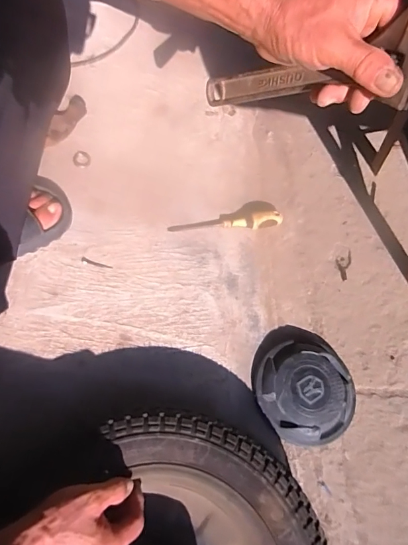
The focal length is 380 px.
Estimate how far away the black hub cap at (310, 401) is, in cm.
61.4
